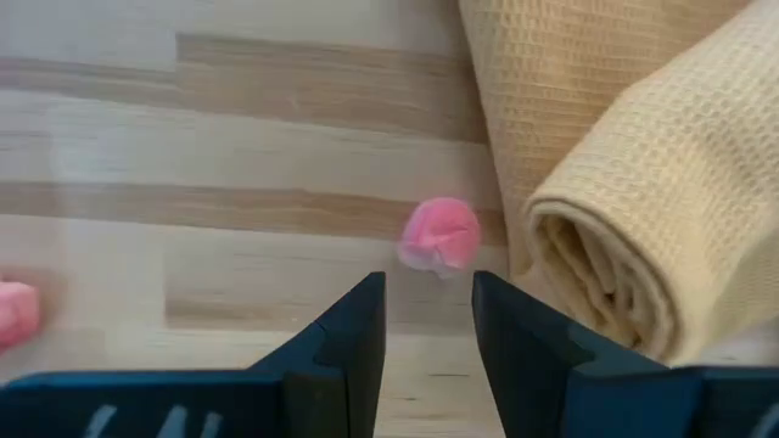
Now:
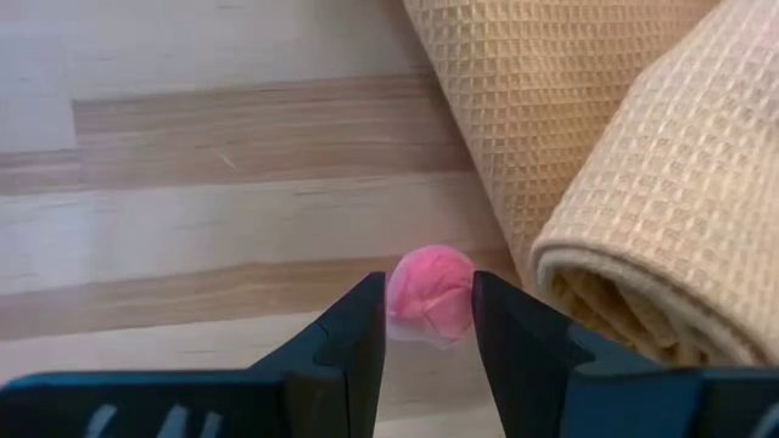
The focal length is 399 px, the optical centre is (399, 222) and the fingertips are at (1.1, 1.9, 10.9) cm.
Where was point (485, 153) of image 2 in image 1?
[499, 131]
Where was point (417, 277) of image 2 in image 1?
[431, 218]
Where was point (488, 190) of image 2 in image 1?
[496, 161]
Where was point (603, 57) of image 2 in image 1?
[602, 71]
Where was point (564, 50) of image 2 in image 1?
[574, 61]
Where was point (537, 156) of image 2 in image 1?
[539, 139]
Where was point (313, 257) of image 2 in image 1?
[350, 192]
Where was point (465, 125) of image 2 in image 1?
[488, 107]
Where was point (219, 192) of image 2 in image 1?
[283, 128]
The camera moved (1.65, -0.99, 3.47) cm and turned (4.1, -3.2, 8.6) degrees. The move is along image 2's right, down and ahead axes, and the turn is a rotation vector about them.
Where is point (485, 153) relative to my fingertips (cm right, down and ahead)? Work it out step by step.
Same point in image 1: (499, 131)
Lens distortion: small
With the camera's turn undone = (499, 131) rotated by (-4.1, 3.2, -8.6) degrees = (509, 144)
Shift in x = 509 - 485 = 24 px
Pixels from centre = 509 - 399 = 110 px
Depth = (focal length * move right - pixels from centre * move ahead) / shift = (399 * 1.65 - 110 * 3.47) / 24 = (658.35 - 381.7) / 24 = 276.65 / 24 = 11.5 cm
Right of the camera = (x - centre x) * depth / focal length = (485 - 399) * 11.5 / 399 = 2.5 cm
Down from the camera = (y - centre y) * depth / focal length = (153 - 222) * 11.5 / 399 = -2.0 cm
From the fingertips = (right, down, depth) - fingertips = (2.5, -2.0, 11.5) - (1.1, 1.9, 10.9) = (1.4, -3.9, 0.6) cm
Between the fingers? no
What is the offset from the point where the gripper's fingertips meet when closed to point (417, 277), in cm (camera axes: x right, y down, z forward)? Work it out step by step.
Same point in image 1: (431, 218)
Lens distortion: small
With the camera's turn undone = (431, 218) rotated by (-4.1, 3.2, -8.6) degrees = (455, 240)
Shift in x = 455 - 417 = 38 px
Pixels from centre = 455 - 399 = 56 px
Depth = (focal length * move right - pixels from centre * move ahead) / shift = (399 * 1.65 - 56 * 3.47) / 38 = (658.35 - 194.32) / 38 = 464.03 / 38 = 12.2 cm
Right of the camera = (x - centre x) * depth / focal length = (417 - 399) * 12.2 / 399 = 0.6 cm
Down from the camera = (y - centre y) * depth / focal length = (277 - 222) * 12.2 / 399 = 1.7 cm
From the fingertips = (right, down, depth) - fingertips = (0.6, 1.7, 12.2) - (1.1, 1.9, 10.9) = (-0.5, -0.2, 1.3) cm
Between the fingers? maybe
